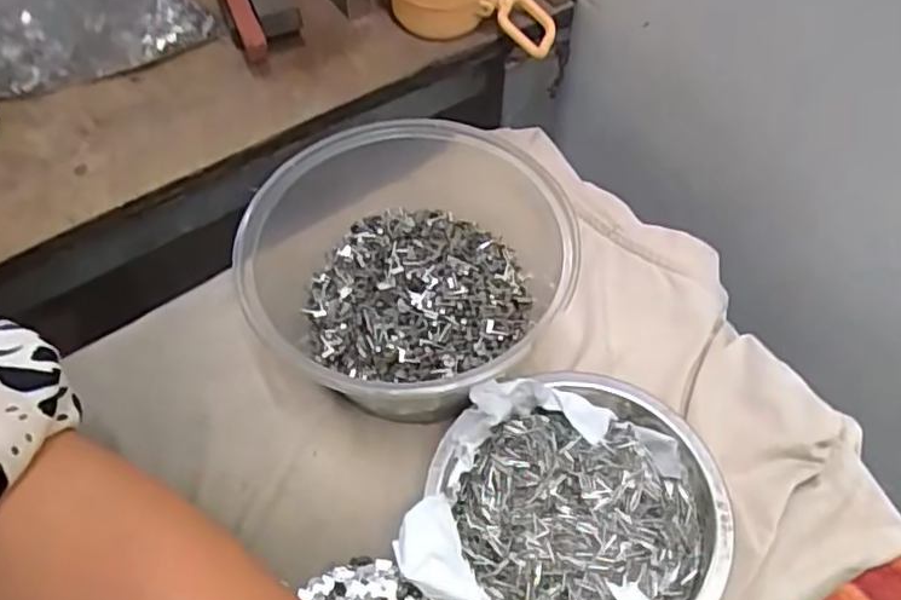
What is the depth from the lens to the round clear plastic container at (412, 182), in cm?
33.7
